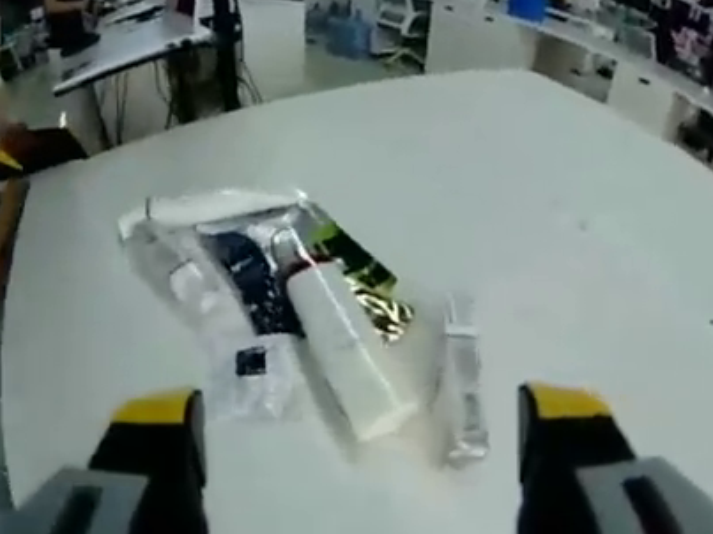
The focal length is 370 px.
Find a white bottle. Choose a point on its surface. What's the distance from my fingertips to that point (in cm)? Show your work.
Where the fingertips would meet: at (392, 376), depth ≈ 12.8 cm
White bottle: at (374, 395), depth ≈ 18.6 cm
Ahead = object depth - fingertip depth = 18.6 - 12.8 = 5.8 cm
Right of the fingertips ≈ -0.5 cm
Down from the fingertips ≈ 3.7 cm
Distance = √(ahead² + right² + down²) = √(5.8² + (-0.5)² + 3.7²) = 6.9 cm
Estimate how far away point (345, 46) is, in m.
3.322
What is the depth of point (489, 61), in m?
2.371
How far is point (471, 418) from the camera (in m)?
0.183
